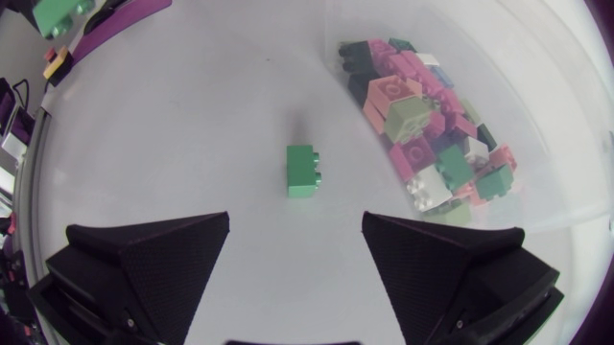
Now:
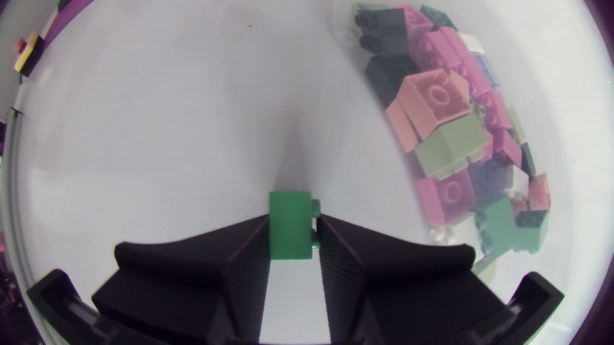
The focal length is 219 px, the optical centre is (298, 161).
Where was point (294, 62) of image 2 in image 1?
[300, 83]
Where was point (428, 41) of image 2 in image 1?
[390, 61]
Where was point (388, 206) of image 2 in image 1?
[371, 171]
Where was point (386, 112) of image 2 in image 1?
[363, 110]
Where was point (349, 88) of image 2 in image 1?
[338, 98]
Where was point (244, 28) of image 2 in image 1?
[263, 61]
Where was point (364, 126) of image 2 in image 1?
[349, 121]
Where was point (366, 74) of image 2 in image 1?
[348, 88]
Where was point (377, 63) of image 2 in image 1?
[354, 78]
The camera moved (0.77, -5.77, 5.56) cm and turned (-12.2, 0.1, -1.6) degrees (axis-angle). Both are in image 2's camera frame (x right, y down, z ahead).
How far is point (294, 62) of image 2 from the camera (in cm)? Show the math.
Match in image 1: (300, 83)
Lens distortion: too large to triangulate
Depth by eye ≈ 14.7 cm
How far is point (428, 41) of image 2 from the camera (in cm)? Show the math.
Match in image 1: (390, 61)
Lens distortion: too large to triangulate
Depth by eye ≈ 12.5 cm
